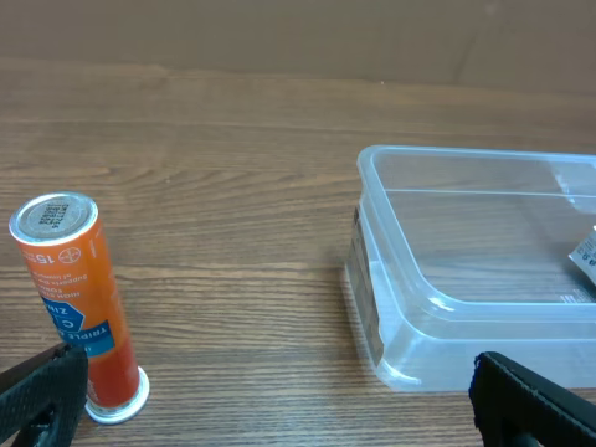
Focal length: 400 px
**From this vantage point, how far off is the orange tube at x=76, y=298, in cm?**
About 14.2 cm.

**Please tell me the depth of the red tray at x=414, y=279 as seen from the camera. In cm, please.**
I'd need a view that shows the red tray, and this one doesn't.

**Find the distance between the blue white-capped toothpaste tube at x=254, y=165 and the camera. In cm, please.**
I can't tell, because I don't see any blue white-capped toothpaste tube.

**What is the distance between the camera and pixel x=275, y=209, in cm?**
About 35.9 cm.

